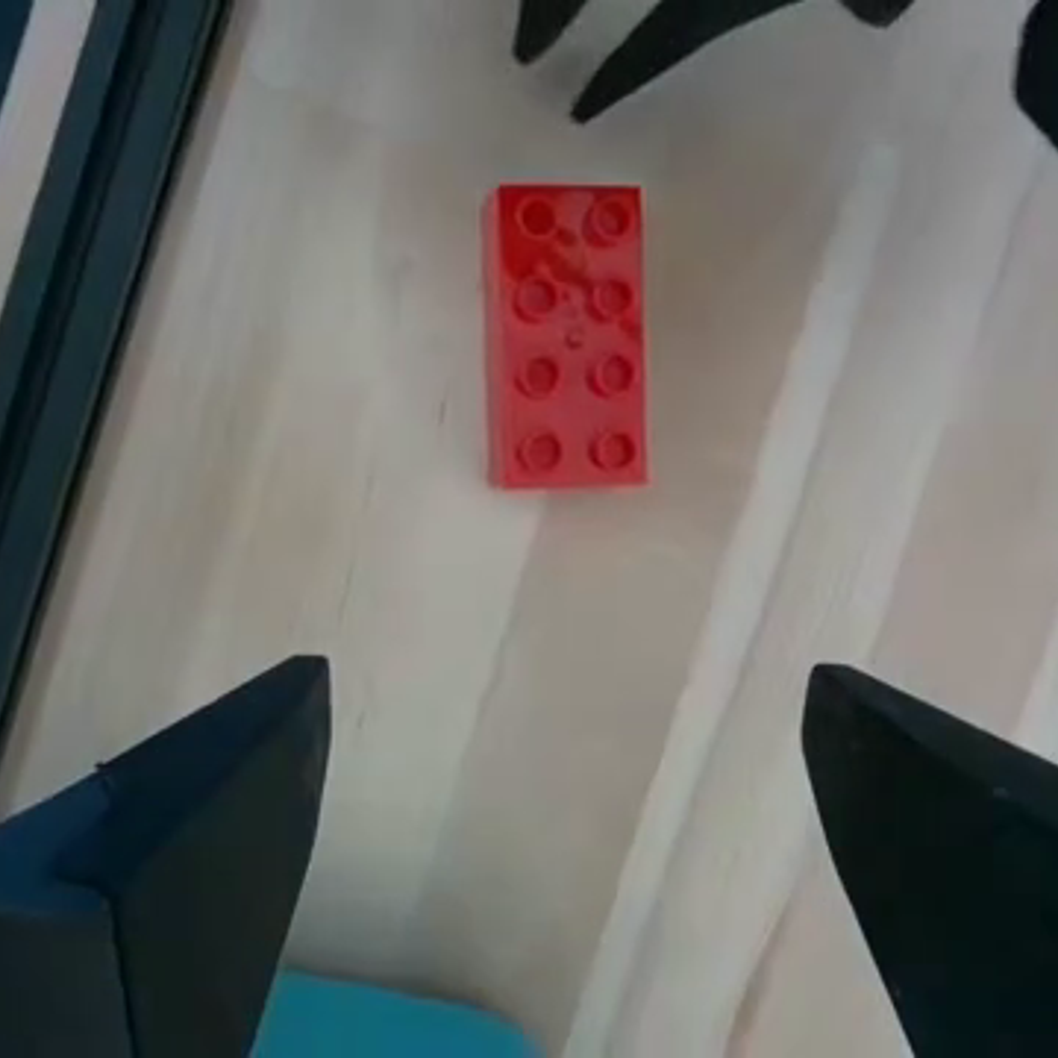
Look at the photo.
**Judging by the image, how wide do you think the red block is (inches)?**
1.3 inches

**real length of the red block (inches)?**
2.5 inches

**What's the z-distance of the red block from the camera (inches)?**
8.0 inches

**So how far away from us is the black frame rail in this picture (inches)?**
7.6 inches

